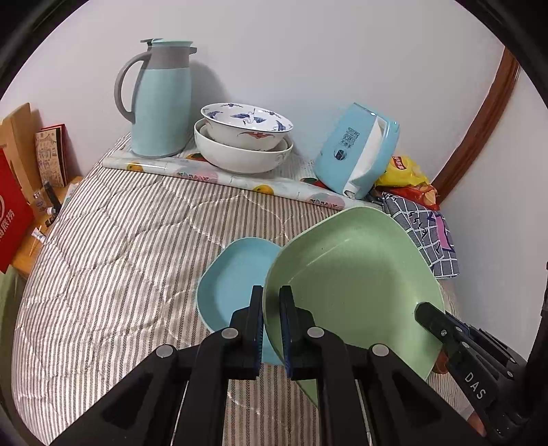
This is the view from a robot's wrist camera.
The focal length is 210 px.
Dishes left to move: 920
Give me the depth of the smaller light blue squarish plate seen at 233,284. Answer in a sentence. Answer: Looking through the camera, the smaller light blue squarish plate seen at 233,284 is about 0.246 metres away.
Which has the larger distance to the camera, the pale blue thermos jug seen at 160,100 or the striped quilted bedcover seen at 113,247? Answer in a sentence. Answer: Ranking the pale blue thermos jug seen at 160,100 and the striped quilted bedcover seen at 113,247 by depth, the farther comes out as the pale blue thermos jug.
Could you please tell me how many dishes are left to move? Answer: There are 920 dishes left to move.
Which one is closer to the lens, the point at 335,343 or the point at 321,206, in this image? Answer in a sentence. Answer: Weighing the point at 335,343 against the point at 321,206 for camera distance, the nearer is the point at 335,343.
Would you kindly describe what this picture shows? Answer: A black gripper is at a pale green plate over a striped cover, with a light blue plate beneath it and a jug, bowls and packets along the back by the wall.
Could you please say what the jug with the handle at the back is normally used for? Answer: Holding and pouring drinks
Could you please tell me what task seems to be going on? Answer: Handling a plate with the gripper
